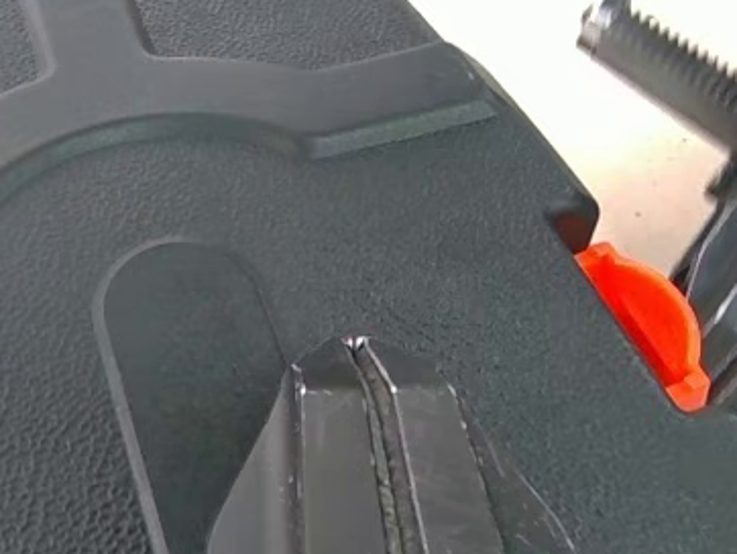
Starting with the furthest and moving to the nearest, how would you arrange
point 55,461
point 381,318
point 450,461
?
point 381,318
point 55,461
point 450,461

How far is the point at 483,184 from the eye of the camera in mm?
140

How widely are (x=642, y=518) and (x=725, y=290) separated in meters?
0.04

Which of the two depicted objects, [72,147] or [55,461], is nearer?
[55,461]

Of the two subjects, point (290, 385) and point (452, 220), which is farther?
point (452, 220)

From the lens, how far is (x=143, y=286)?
0.11 m

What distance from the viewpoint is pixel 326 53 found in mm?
158

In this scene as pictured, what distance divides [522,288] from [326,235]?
32mm

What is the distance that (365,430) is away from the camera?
0.07 m

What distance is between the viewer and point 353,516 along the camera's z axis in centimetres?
6.2

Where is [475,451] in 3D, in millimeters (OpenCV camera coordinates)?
(10, 16, 75)

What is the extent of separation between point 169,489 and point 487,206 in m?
0.07

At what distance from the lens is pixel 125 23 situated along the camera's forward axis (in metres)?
0.15

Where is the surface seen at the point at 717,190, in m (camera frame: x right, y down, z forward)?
(0.062, -0.015, 0.152)

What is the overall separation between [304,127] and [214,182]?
0.062 feet

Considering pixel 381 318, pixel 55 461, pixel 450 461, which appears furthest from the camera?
pixel 381 318

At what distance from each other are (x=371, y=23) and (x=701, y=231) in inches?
2.97

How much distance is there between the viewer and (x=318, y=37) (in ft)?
0.53

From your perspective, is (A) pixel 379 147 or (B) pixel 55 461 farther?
(A) pixel 379 147

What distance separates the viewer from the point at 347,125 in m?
0.14

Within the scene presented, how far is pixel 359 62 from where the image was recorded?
0.508ft

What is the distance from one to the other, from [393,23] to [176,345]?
92 millimetres

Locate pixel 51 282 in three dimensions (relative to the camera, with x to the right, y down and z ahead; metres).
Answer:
(-0.045, 0.001, 0.110)
